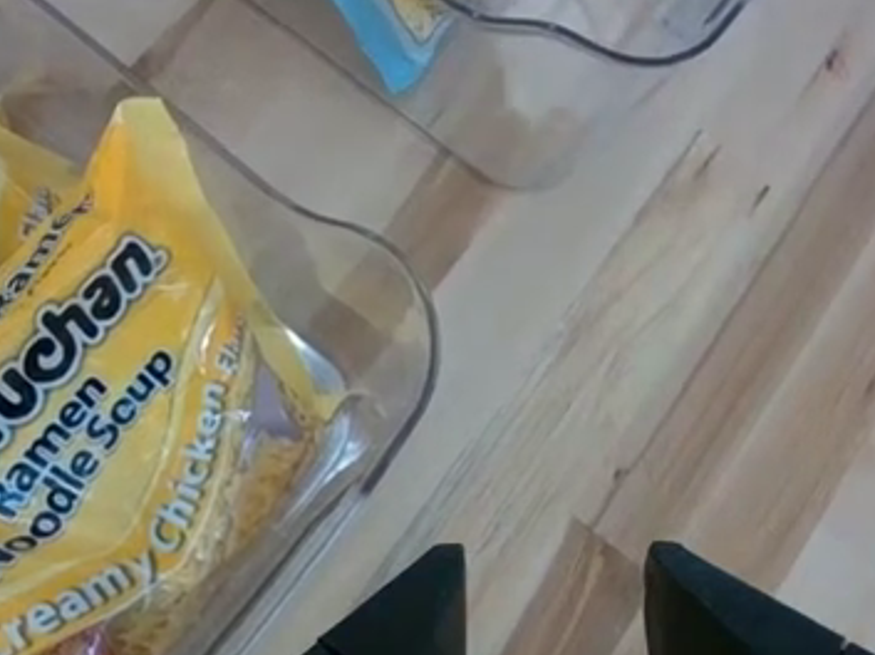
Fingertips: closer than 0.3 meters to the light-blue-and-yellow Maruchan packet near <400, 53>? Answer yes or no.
Yes
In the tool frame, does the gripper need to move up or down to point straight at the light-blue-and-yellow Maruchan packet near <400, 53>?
Up
